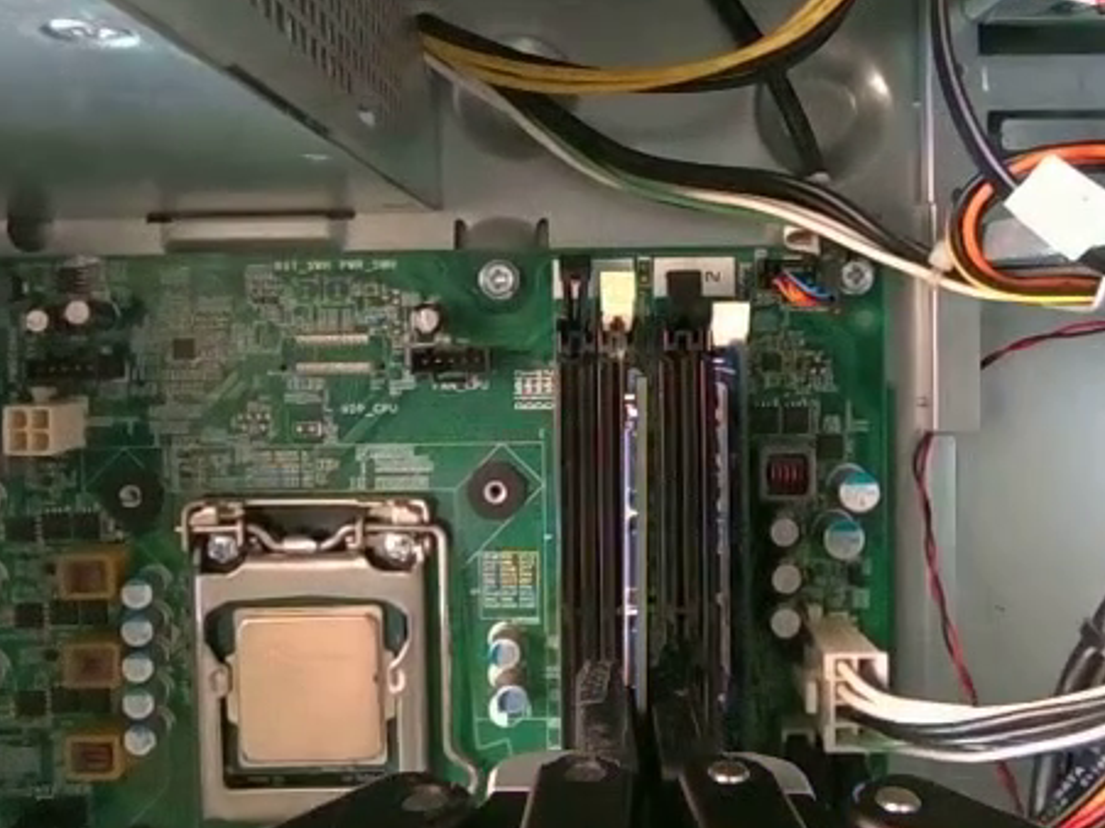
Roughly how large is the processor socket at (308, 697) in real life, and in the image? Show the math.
True size ≈ 3.3 cm
Edge pixels: (308, 606), (308, 765)
Apparent size = 765 − 606 = 159 px
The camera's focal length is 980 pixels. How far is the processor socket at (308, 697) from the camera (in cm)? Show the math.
Distance from the camera = focal length × true size / apparent size = 980 × 3.3 / 159 = 20.3 cm
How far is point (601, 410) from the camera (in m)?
0.19
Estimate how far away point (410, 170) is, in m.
0.17
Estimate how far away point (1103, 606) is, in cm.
15.8
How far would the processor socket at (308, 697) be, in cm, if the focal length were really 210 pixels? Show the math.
Distance from the camera = focal length × true size / apparent size = 210 × 3.3 / 159 = 4.4 cm
